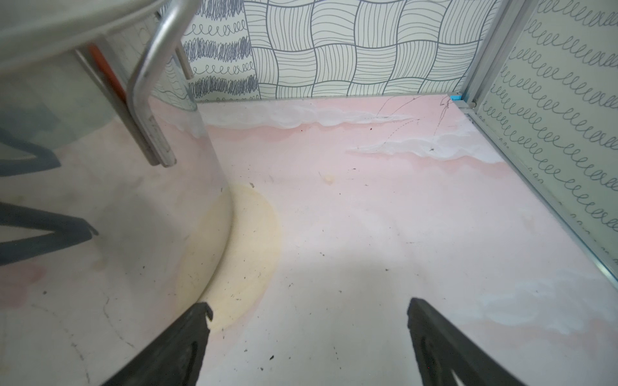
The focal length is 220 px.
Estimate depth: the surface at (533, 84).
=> 310 mm
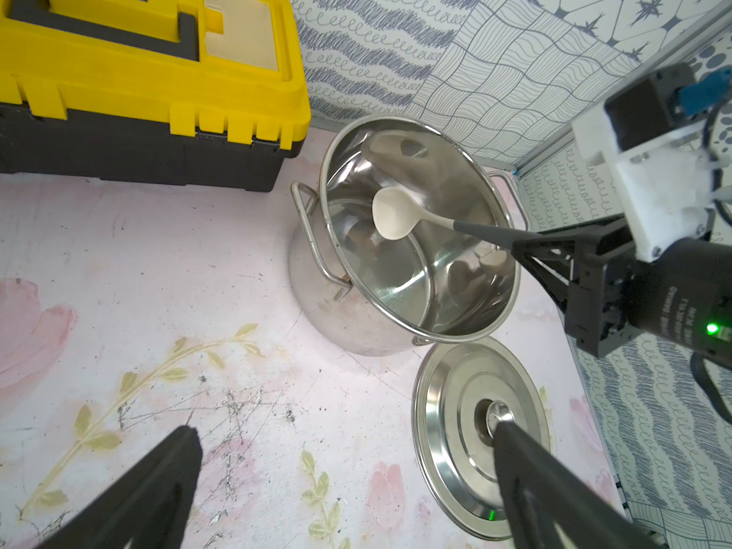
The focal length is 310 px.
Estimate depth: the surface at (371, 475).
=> 394 mm
